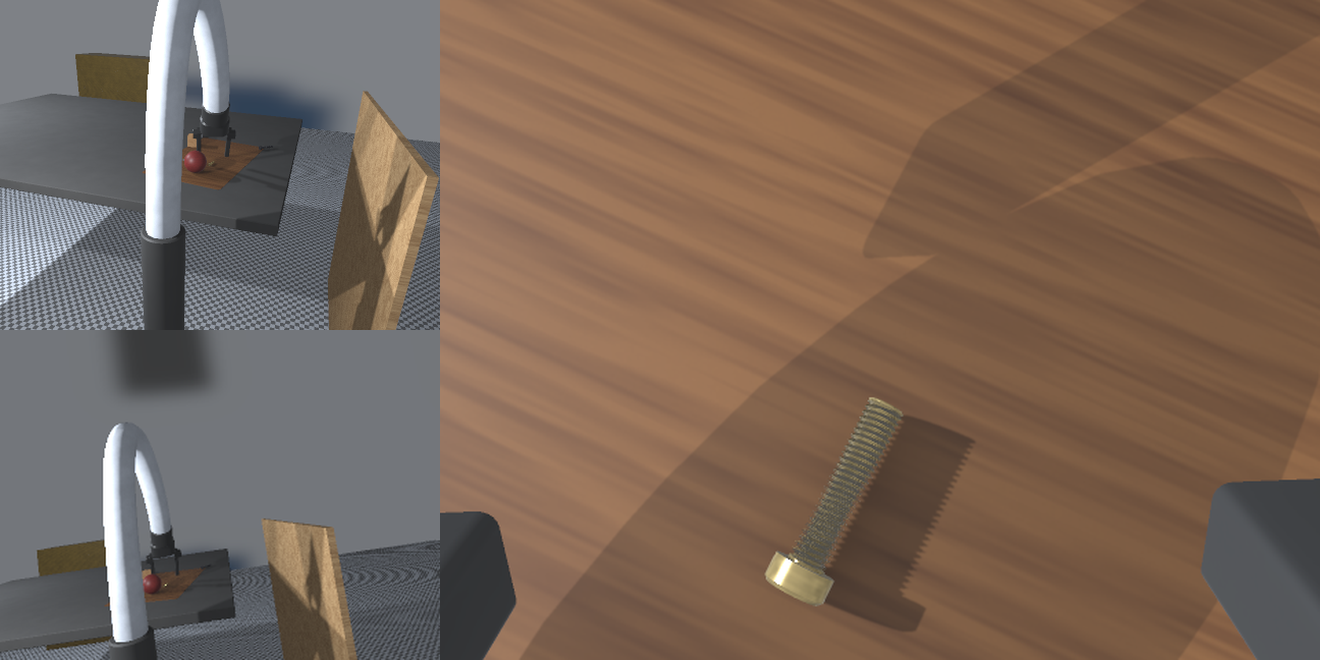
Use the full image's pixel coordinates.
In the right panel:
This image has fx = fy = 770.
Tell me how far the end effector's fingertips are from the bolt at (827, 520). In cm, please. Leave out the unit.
2.9
